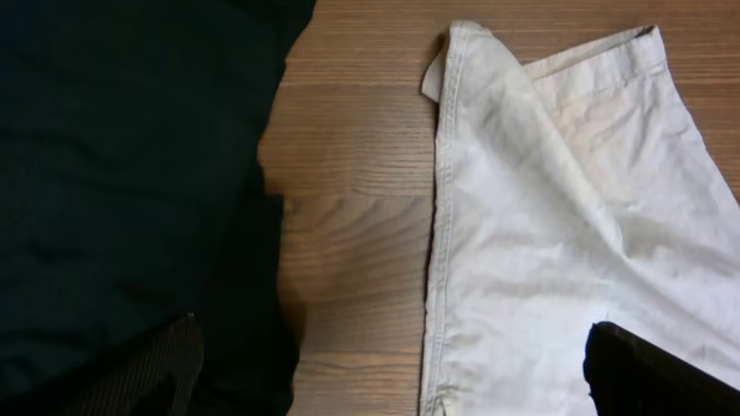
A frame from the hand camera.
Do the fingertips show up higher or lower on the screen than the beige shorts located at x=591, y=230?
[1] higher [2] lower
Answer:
2
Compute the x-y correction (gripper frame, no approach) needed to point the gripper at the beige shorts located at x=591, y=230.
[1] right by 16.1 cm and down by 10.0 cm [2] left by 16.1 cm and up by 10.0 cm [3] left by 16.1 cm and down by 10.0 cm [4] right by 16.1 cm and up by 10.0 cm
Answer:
1
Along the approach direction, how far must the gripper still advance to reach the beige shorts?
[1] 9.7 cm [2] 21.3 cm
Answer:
2
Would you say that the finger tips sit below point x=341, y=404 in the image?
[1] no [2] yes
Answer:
1
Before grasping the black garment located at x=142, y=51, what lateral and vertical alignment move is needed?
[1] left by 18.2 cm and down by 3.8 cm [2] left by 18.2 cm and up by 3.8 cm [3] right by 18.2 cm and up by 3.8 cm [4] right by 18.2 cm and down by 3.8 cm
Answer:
2
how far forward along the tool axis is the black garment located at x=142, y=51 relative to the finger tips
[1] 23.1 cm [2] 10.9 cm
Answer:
1
